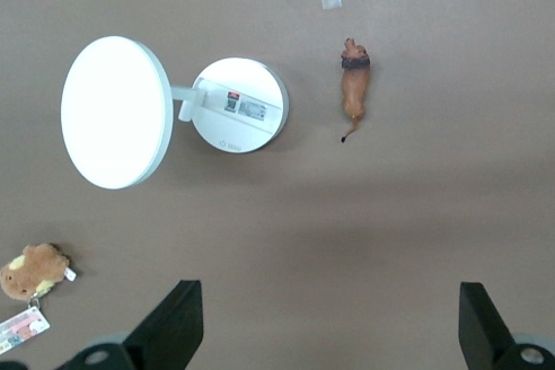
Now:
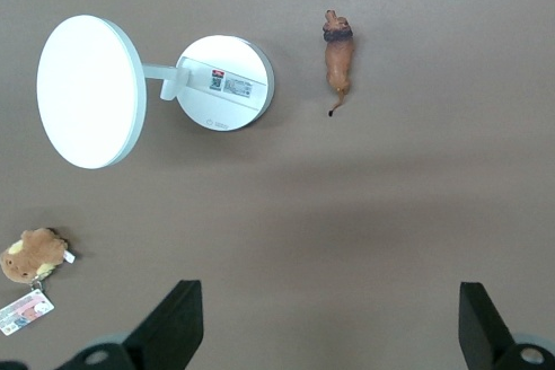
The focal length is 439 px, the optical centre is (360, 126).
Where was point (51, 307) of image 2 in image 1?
[47, 326]
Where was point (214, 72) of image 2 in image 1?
[230, 94]
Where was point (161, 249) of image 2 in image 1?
[165, 270]
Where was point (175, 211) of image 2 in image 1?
[181, 231]
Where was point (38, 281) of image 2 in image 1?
[36, 298]
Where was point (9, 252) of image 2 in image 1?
[10, 267]
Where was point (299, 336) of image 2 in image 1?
[300, 365]
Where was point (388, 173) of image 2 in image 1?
[398, 201]
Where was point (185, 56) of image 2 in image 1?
[202, 77]
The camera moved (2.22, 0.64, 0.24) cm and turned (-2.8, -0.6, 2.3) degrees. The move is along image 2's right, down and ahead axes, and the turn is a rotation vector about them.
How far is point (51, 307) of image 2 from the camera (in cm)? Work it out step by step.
In image 1: (47, 326)
Lens distortion: small
Corrected for the turn = (47, 326) rotated by (2.8, 0.6, -2.3) degrees = (68, 311)
Disparity in x = 68 - 51 = 17 px
Pixels from centre = 68 - 360 = -292 px
Depth = (focal length * move right - pixels from centre * move ahead) / disparity = (439 * 2.22 - (-292) * 0.24) / 17 = (974.58 - (-70.08)) / 17 = 1044.66 / 17 = 61.5 cm
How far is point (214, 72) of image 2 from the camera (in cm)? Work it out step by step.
In image 1: (230, 94)
Lens distortion: small
Corrected for the turn = (230, 94) rotated by (2.8, 0.6, -2.3) degrees = (233, 78)
Disparity in x = 233 - 214 = 19 px
Pixels from centre = 233 - 360 = -127 px
Depth = (focal length * move right - pixels from centre * move ahead) / disparity = (439 * 2.22 - (-127) * 0.24) / 19 = (974.58 - (-30.48)) / 19 = 1005.06 / 19 = 52.9 cm
